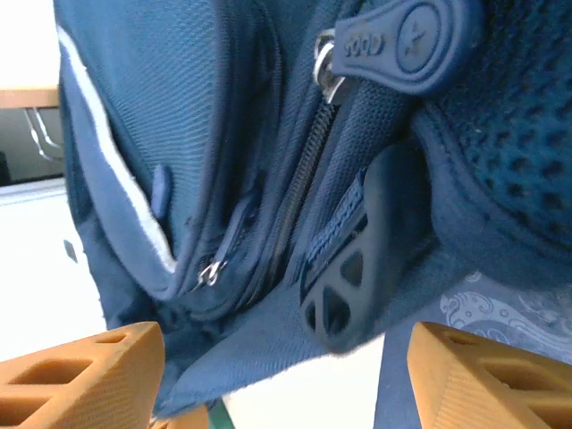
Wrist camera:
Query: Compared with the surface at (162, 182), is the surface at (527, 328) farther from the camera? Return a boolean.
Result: false
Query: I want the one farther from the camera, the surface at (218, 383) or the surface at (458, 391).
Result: Looks like the surface at (218, 383).
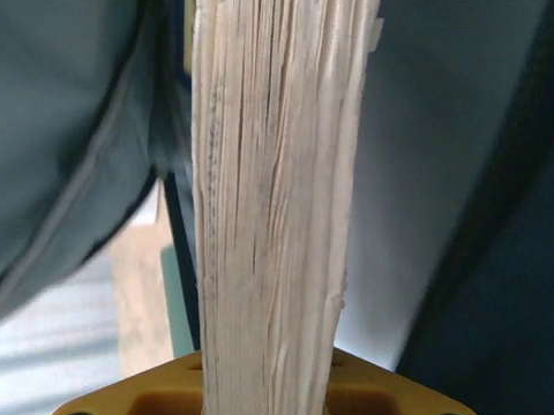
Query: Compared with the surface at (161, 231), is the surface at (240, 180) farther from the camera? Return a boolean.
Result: false
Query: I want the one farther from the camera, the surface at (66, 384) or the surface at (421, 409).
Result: Looks like the surface at (66, 384).
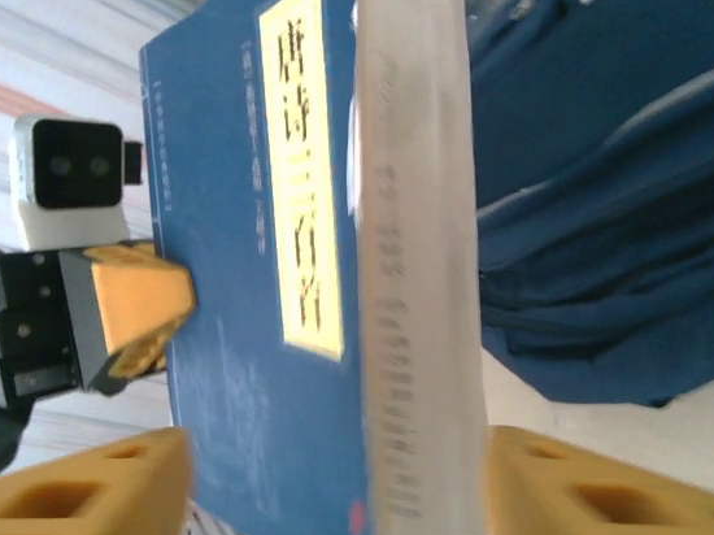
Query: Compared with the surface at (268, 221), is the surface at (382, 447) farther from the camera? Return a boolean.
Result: false
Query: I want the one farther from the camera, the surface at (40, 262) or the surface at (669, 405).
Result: Looks like the surface at (669, 405).
